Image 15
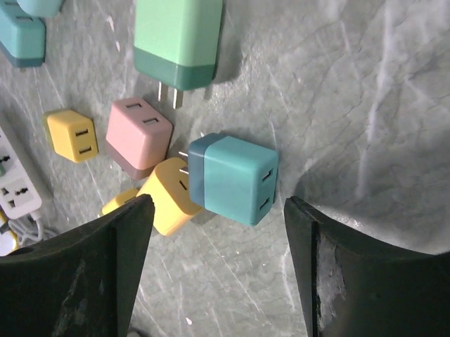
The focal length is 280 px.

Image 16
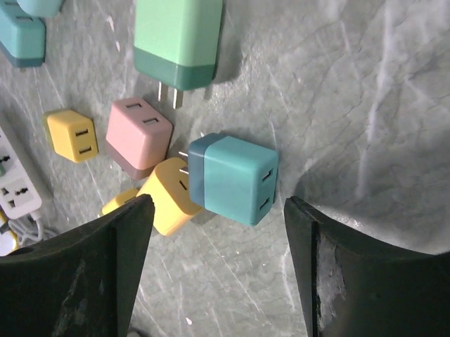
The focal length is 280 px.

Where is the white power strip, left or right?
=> left
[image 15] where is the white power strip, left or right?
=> left
